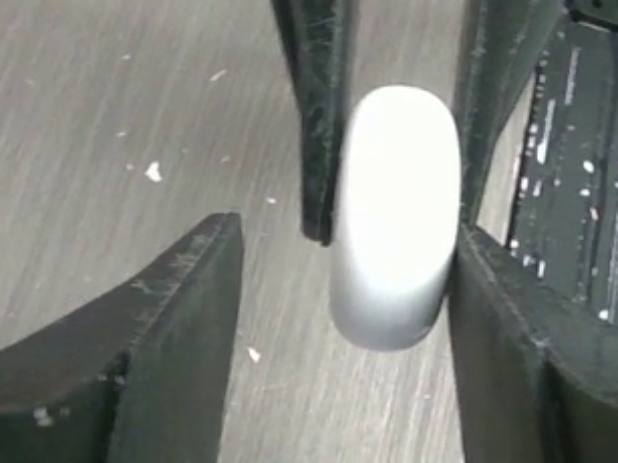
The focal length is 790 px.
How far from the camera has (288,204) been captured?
420 millimetres

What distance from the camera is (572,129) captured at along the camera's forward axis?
449 millimetres

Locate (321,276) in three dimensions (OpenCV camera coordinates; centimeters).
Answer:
(0.7, 2.2, 41.3)

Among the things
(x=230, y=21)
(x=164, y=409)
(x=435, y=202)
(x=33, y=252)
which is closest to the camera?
(x=164, y=409)

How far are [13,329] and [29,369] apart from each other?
0.33m

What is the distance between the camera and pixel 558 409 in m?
0.07

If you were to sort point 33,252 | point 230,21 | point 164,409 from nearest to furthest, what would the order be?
point 164,409
point 33,252
point 230,21

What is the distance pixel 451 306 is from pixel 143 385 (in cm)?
6.9

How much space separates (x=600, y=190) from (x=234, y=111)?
0.694 feet

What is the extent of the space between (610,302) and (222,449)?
21.7cm

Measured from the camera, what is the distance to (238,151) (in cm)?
42.3

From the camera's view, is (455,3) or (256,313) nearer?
(256,313)

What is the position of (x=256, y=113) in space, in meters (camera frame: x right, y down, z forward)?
(-0.028, -0.065, 0.429)

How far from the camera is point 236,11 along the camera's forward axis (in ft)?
1.45

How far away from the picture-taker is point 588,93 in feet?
1.50

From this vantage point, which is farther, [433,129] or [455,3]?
[455,3]

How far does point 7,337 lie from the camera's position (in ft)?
1.27

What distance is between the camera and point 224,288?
0.13m

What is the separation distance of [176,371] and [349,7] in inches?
3.19

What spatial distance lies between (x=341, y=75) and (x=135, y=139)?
287 mm

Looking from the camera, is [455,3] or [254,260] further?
[455,3]

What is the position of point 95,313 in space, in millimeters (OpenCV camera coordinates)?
(-26, 10, 98)

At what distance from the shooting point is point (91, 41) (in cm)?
42.7
